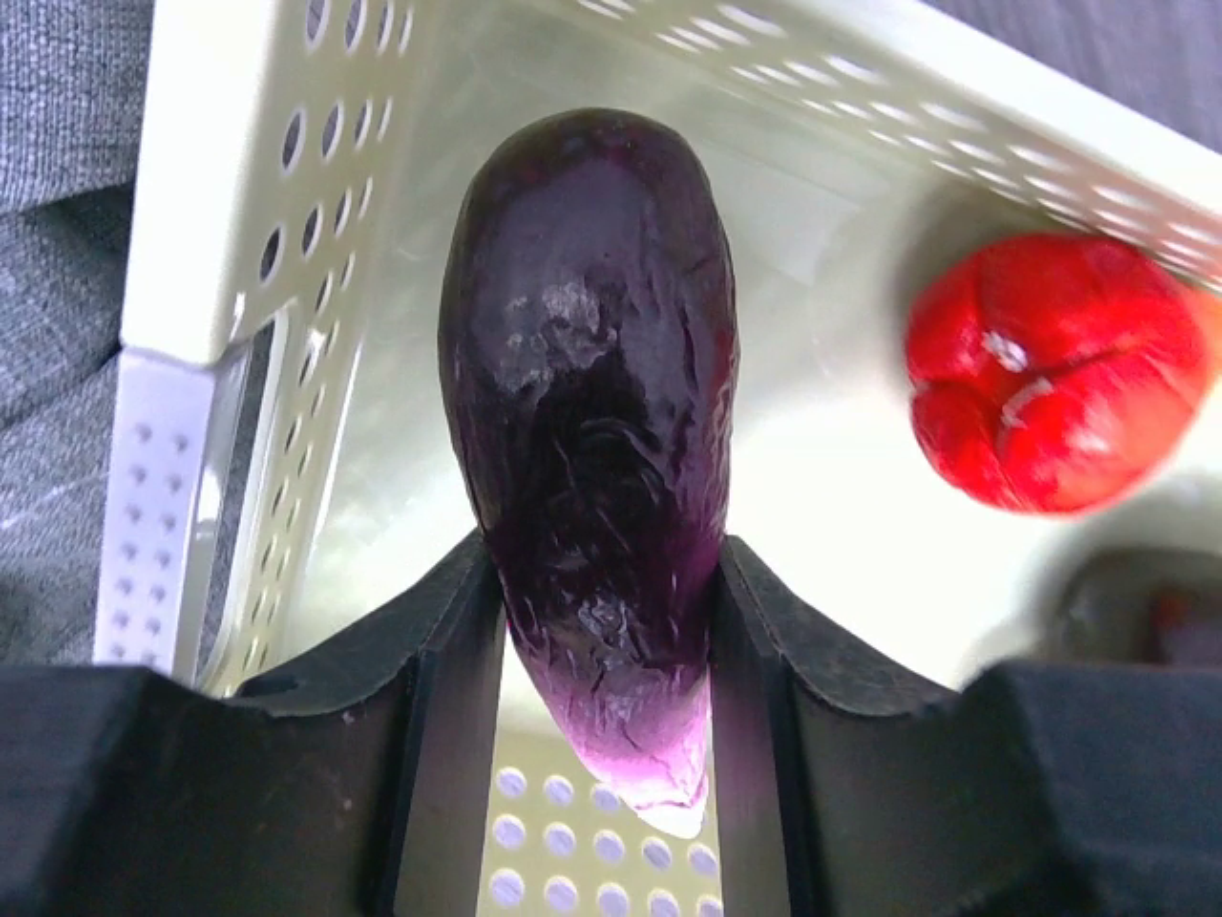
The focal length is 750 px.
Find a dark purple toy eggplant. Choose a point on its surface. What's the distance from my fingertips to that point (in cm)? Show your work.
Where the fingertips would meet: at (600, 547), depth ≈ 14.9 cm
Dark purple toy eggplant: at (587, 335), depth ≈ 9.3 cm
Ahead = object depth - fingertip depth = 9.3 - 14.9 = -5.6 cm
Right of the fingertips ≈ -0.1 cm
Down from the fingertips ≈ -3.3 cm
Straight-line distance = sqrt(ahead^2 + right^2 + down^2) = sqrt((-5.6)^2 + (-0.1)^2 + (-3.3)^2) = 6.5 cm
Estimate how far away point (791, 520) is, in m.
0.208
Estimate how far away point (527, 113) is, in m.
0.153
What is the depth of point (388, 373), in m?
0.177
